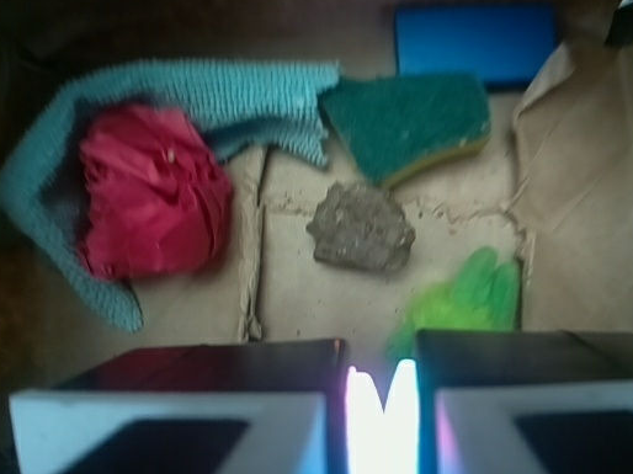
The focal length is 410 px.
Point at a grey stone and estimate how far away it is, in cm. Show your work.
Location: (358, 230)
Endpoints: (314, 217), (414, 237)
Size in pixels = √((414 - 314)² + (237 - 217)²) = 102 px
Physical size ≈ 3.8 cm
Depth = focal length · physical size / size in pixels = 410 · 3.8 / 102 = 15.3 cm
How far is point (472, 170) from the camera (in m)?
0.17
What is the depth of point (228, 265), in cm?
16.4
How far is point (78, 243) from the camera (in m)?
0.14
